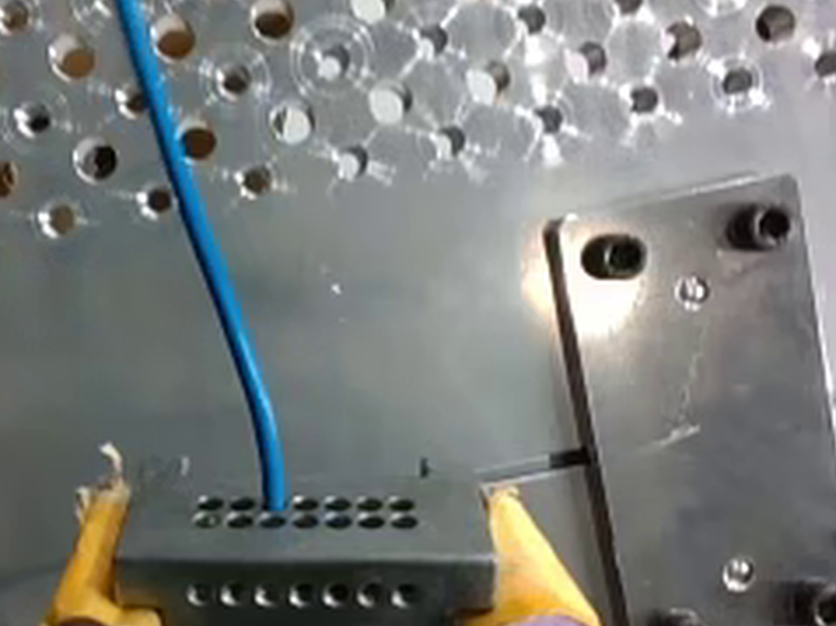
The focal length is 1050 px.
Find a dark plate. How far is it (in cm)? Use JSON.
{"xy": [704, 424], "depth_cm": 21.9}
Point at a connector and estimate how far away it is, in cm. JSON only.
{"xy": [306, 561], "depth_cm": 10.9}
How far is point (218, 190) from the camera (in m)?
0.211
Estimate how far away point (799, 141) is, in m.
0.219
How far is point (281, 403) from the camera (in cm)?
21.6
